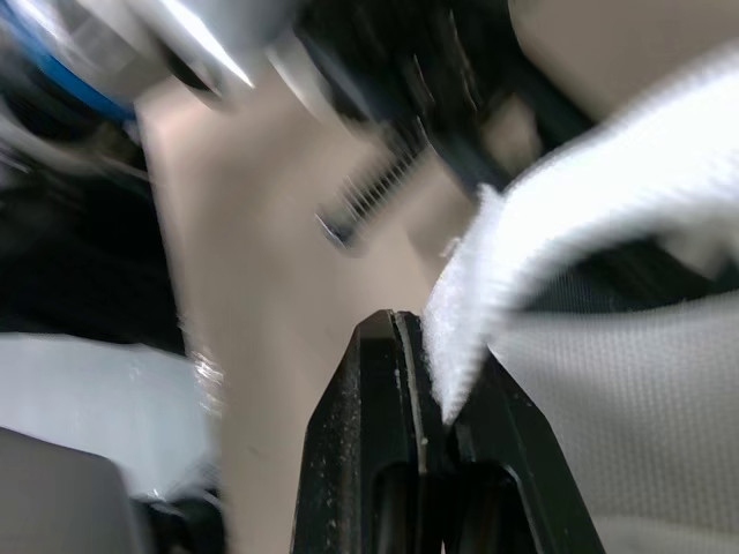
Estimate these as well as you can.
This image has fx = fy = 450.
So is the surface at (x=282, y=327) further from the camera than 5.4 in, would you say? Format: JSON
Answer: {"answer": true}
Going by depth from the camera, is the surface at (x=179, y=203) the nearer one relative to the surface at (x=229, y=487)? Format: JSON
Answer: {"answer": false}
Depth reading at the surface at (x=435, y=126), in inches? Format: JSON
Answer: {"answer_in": 4.4}
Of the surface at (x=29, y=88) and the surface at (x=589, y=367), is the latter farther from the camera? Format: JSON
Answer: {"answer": false}
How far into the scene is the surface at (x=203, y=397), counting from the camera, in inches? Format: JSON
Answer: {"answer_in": 9.7}
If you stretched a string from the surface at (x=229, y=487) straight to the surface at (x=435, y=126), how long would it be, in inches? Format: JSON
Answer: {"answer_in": 8.2}
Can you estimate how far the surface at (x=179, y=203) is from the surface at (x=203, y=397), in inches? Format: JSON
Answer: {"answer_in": 5.2}
